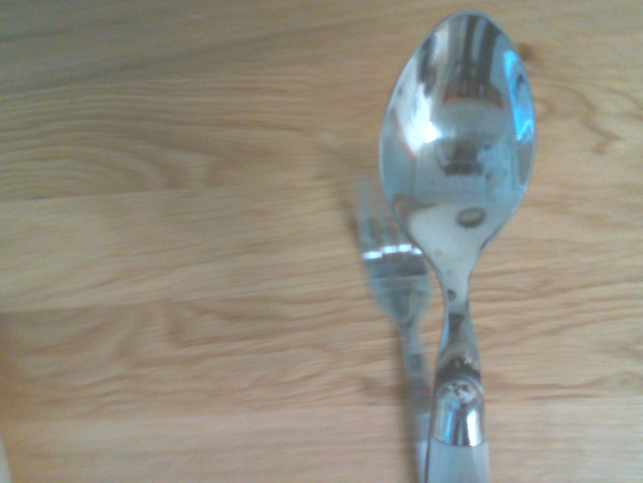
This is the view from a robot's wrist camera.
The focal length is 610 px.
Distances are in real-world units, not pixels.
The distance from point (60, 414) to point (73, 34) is 17 cm.
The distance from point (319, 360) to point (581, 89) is 16 cm.
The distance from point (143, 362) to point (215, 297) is 4 cm.
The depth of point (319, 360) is 27 cm.
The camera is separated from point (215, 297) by 27 cm.
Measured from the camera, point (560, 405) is 27 cm away.
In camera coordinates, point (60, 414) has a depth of 29 cm.
